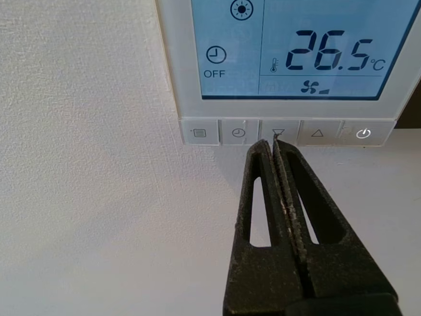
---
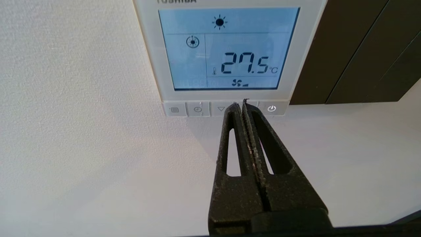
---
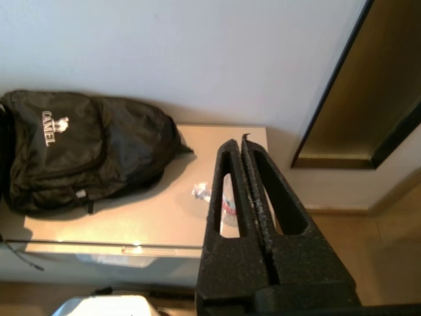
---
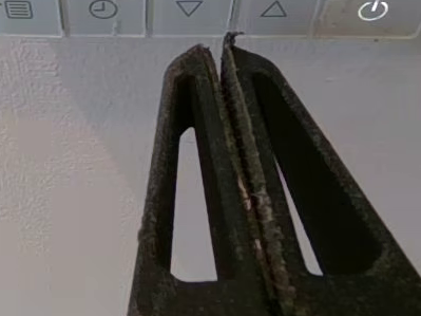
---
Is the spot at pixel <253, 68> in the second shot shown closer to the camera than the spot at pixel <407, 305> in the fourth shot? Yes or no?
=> No
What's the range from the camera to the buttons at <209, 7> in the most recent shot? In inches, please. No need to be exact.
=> 5 in
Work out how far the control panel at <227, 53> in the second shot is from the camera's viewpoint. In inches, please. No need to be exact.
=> 4 in
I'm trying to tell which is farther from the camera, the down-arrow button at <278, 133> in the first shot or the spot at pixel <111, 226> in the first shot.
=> The spot at pixel <111, 226> in the first shot
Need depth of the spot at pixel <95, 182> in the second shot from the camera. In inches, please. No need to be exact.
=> 11 in
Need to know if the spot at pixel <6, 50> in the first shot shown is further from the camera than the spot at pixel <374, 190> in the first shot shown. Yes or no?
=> No
